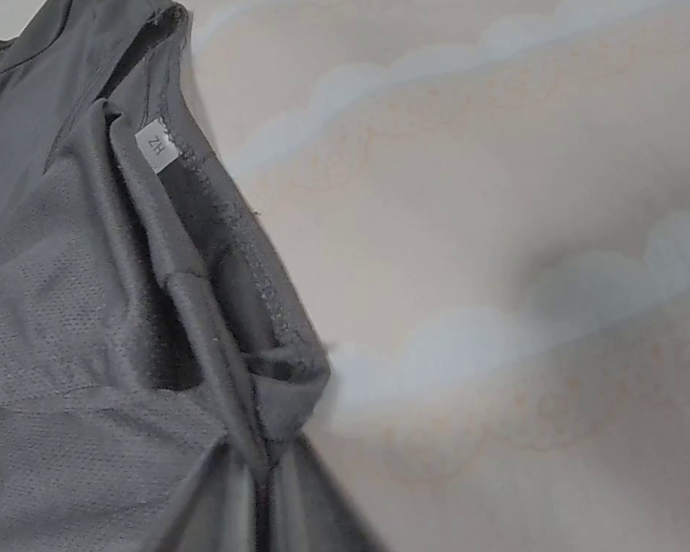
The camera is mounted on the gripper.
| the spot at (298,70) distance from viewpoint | 12 centimeters |
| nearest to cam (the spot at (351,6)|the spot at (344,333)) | the spot at (344,333) |
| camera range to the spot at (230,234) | 10 centimeters |
